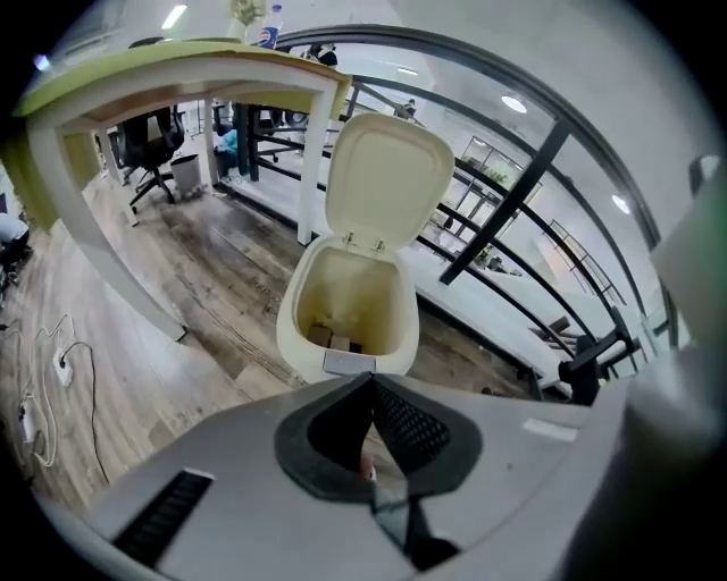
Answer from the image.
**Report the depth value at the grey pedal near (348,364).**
199 mm.

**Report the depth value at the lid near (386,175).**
241 mm.

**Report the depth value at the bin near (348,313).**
579 mm.

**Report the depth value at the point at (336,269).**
410 mm.

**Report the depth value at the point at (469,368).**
700 mm.

